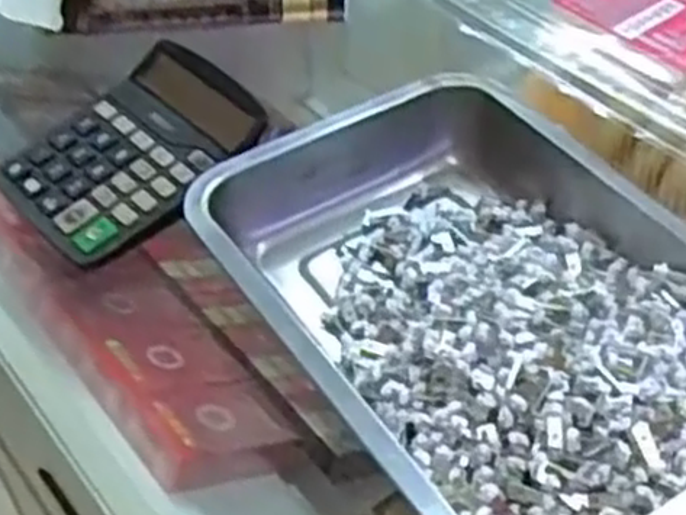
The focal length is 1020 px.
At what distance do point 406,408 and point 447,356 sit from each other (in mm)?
31

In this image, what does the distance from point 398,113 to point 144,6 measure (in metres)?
0.217

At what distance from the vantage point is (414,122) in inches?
24.18

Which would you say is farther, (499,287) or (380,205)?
(380,205)

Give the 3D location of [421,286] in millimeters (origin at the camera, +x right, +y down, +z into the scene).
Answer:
(41, 15, 534)

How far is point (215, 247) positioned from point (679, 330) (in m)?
0.230

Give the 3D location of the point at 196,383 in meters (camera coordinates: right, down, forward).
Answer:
(-0.084, 0.073, 0.586)

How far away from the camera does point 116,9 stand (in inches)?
28.06

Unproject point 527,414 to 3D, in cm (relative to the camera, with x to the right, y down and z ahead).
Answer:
(8.2, 7.0, 45.4)

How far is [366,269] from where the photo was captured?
1.831 feet

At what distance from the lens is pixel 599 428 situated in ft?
1.458

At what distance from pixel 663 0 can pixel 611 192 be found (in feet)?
0.435

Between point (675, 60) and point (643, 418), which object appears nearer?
point (643, 418)

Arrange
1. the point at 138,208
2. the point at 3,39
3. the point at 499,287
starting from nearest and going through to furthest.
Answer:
1. the point at 499,287
2. the point at 138,208
3. the point at 3,39

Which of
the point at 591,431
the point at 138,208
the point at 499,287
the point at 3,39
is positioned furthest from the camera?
the point at 3,39

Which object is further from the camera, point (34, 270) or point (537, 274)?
point (34, 270)

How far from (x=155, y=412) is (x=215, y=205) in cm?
11.6

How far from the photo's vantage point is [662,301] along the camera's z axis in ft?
1.673

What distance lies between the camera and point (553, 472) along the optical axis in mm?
442

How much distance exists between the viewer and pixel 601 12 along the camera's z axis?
597mm

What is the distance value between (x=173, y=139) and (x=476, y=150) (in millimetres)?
179

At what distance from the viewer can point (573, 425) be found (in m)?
0.447

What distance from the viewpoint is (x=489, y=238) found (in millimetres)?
565
